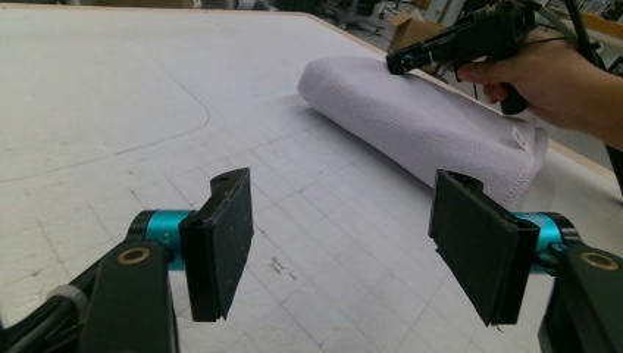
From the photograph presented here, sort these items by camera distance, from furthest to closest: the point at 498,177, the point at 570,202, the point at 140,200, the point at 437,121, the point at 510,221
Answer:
the point at 570,202 → the point at 437,121 → the point at 498,177 → the point at 140,200 → the point at 510,221

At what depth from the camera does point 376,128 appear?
0.785 ft

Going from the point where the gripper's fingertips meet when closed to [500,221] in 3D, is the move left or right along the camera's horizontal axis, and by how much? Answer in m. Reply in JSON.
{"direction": "right", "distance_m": 0.033}

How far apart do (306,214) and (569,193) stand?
0.274 meters

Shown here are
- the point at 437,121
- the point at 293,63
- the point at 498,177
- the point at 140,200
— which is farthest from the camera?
the point at 293,63

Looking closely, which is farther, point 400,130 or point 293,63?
point 293,63

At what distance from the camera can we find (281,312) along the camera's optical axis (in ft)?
0.450

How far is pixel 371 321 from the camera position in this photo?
0.475 ft

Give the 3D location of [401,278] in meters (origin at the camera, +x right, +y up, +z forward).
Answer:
(0.048, -0.054, 0.169)

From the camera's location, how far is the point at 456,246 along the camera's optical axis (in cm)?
8.9

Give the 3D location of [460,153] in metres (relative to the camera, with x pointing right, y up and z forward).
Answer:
(0.099, 0.015, 0.212)

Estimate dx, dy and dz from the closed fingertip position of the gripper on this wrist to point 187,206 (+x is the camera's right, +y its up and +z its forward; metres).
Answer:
(-0.075, -0.008, 0.053)

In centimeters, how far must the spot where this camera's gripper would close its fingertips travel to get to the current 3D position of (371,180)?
12.0

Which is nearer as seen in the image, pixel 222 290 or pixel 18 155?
pixel 222 290

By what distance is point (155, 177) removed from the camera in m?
0.176

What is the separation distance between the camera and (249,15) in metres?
0.458

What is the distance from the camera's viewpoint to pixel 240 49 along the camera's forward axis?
0.349 metres

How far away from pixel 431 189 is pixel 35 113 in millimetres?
265

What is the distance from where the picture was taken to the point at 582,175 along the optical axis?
0.343 metres

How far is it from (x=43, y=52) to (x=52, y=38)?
0.027 m

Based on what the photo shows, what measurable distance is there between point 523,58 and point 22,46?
0.412 meters

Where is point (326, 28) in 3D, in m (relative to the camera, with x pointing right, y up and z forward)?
(0.025, 0.241, 0.520)

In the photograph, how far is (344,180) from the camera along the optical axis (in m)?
0.220

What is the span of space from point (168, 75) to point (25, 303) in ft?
0.655

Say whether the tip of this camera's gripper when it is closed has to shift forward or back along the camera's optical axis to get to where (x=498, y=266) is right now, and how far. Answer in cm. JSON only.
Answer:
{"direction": "back", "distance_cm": 4.3}

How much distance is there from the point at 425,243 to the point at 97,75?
26.1 centimetres
